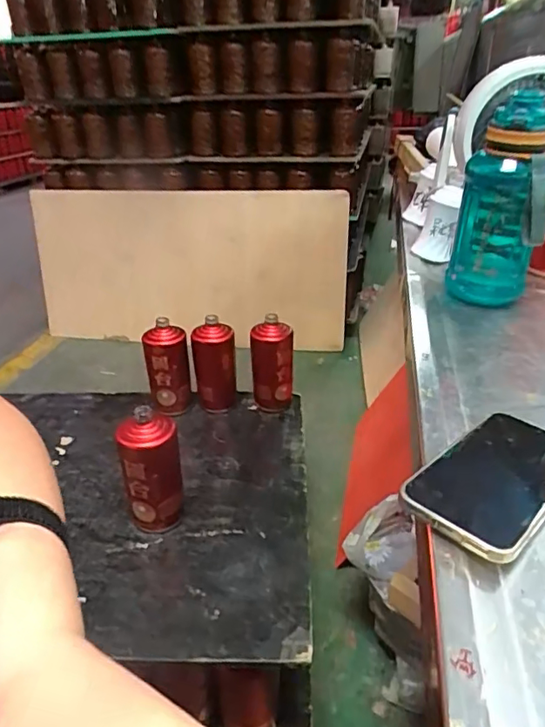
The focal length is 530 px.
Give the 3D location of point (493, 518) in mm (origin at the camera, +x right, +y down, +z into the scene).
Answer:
(134, 94, 326)

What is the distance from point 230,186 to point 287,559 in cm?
122.4

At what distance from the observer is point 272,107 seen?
4.969ft

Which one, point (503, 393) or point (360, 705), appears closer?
point (503, 393)

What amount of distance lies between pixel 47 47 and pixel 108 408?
4.064 feet

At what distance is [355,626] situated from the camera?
1.007 metres

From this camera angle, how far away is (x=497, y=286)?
0.668 metres

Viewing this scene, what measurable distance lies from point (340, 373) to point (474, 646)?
1515 millimetres

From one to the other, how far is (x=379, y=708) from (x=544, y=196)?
2.646 feet

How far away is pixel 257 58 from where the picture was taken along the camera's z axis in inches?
51.71

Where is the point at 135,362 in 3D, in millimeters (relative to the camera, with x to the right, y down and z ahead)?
(-472, -4, 1841)

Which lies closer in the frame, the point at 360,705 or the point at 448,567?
the point at 448,567

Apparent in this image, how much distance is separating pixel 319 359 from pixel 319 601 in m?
0.917

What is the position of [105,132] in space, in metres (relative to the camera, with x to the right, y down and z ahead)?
(-0.509, -0.705, 1.633)

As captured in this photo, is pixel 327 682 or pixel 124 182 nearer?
pixel 327 682

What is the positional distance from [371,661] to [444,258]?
0.702 m

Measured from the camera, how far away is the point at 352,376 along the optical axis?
1.730m

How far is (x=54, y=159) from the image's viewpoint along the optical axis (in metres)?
1.747

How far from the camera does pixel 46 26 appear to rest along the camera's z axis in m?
1.597

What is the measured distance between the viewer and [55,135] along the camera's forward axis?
1.688m

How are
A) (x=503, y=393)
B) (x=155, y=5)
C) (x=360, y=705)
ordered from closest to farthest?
(x=503, y=393) → (x=360, y=705) → (x=155, y=5)

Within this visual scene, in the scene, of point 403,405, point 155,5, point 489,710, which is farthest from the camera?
point 155,5

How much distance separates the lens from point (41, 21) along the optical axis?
161.7cm
